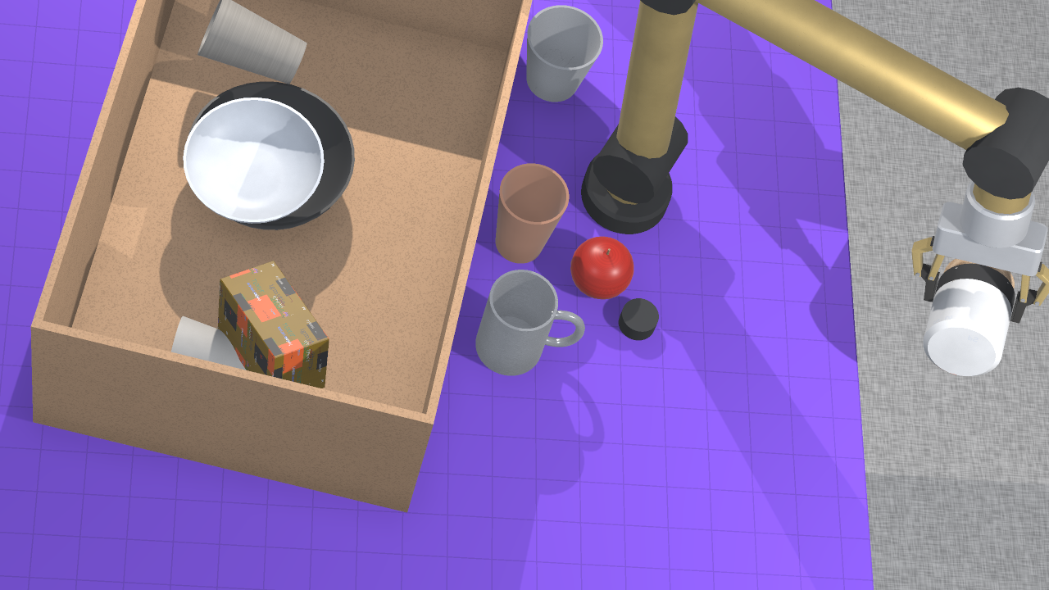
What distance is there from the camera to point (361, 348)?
2817 millimetres

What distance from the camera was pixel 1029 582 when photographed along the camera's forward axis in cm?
378.7

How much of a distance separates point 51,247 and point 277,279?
0.932ft

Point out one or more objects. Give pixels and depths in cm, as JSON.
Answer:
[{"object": "cylinder", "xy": [638, 319], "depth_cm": 286.5}, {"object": "jar", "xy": [969, 318], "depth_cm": 273.1}]

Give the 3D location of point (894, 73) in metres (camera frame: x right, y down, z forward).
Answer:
(0.363, -0.218, 2.572)

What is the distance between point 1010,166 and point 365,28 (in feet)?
2.655

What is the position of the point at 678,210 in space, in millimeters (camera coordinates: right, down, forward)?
(174, -96, 2963)

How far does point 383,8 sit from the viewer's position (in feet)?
9.827

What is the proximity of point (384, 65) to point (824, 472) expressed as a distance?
0.682m

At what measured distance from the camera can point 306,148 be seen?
282.7 cm

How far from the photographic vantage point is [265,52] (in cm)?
284.7

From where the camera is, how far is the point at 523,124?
2985mm

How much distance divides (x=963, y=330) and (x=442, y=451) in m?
0.562

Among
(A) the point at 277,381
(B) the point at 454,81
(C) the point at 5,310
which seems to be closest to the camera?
(A) the point at 277,381

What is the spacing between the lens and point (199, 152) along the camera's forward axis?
2813mm

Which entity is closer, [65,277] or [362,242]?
[65,277]

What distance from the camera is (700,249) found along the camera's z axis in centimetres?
294.4

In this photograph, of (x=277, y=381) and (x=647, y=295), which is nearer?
(x=277, y=381)
